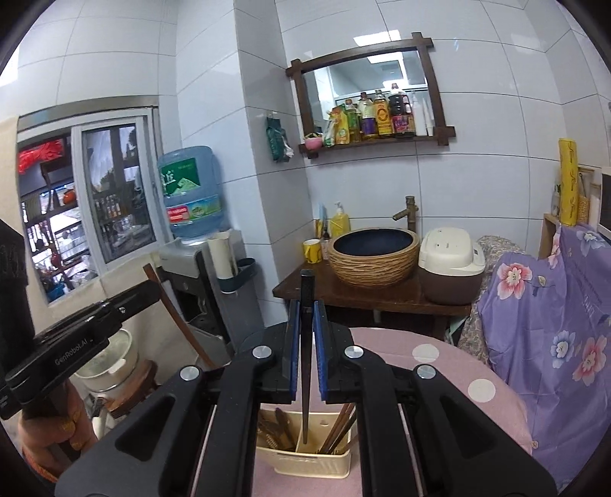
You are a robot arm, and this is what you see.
- How far into the scene is the point at (488, 270), counting from the camera?
A: 658 millimetres B: 1418 millimetres
- A
- Please compute the straight-line distance between the point at (173, 224) and the point at (361, 174).
A: 1600 millimetres B: 899 millimetres
- B
- Distance of the point at (361, 174) from camera < 2100 millimetres?
A: No B: Yes
- B
- Could you tell me how far apart the point at (225, 105) and the point at (247, 287) really are?
A: 475 millimetres B: 850 millimetres C: 149 millimetres D: 266 millimetres
- B
- Please report the distance between the lens and the point at (117, 221).
A: 1399 millimetres B: 861 millimetres C: 3691 millimetres D: 2272 millimetres
- B
- I'd like the distance from the camera to the point at (247, 287).
A: 1097 millimetres B: 1819 millimetres C: 3015 millimetres D: 4998 millimetres
- A
